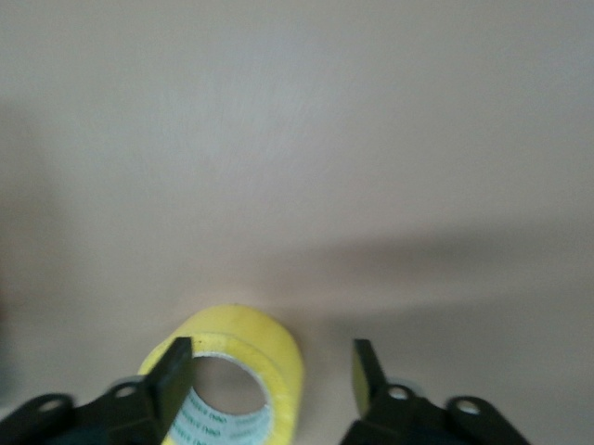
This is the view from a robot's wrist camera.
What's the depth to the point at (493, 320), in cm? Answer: The camera is 24.0 centimeters from the point at (493, 320).
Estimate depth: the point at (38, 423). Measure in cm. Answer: The point at (38, 423) sits about 9.6 centimeters away.
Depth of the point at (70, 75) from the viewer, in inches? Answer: Close to 9.7 inches.
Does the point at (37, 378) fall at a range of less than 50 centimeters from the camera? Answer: yes
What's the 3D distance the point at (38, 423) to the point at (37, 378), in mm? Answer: About 236 millimeters.
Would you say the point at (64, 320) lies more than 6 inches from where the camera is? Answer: yes
